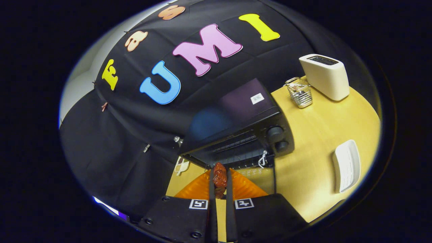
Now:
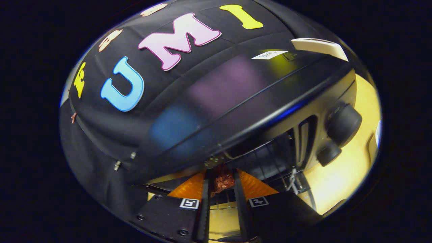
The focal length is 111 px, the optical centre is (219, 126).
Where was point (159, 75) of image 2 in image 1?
[193, 78]
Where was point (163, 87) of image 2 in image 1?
[197, 88]
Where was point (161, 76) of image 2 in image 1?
[194, 80]
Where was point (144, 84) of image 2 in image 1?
[181, 85]
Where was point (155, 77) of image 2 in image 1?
[188, 80]
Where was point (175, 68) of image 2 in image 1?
[206, 75]
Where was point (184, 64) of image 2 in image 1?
[213, 72]
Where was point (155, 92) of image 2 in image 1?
[189, 92]
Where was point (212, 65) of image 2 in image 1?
[235, 74]
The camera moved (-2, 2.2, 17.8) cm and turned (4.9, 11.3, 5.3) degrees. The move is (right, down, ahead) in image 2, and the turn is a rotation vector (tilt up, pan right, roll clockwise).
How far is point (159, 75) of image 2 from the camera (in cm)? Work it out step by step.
Match in image 1: (193, 78)
Lens distortion: too large to triangulate
Depth ~ 42.7 cm
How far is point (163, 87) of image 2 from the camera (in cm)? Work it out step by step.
Match in image 1: (197, 88)
Lens distortion: too large to triangulate
Depth ~ 46.8 cm
